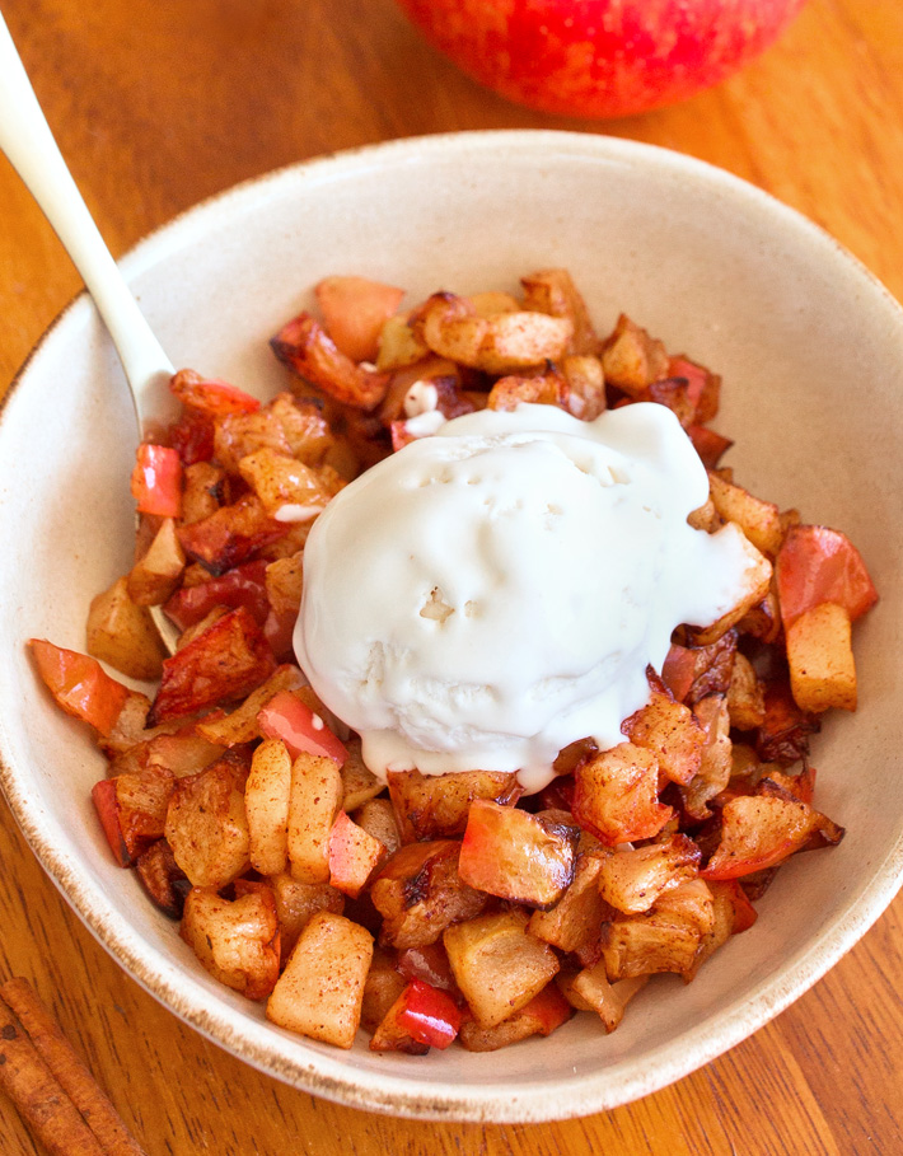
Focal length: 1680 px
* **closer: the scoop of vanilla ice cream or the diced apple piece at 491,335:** the scoop of vanilla ice cream
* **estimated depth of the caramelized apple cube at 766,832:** 22.9 cm
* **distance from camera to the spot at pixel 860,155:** 31.4 cm
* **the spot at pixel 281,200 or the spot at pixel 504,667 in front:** the spot at pixel 504,667
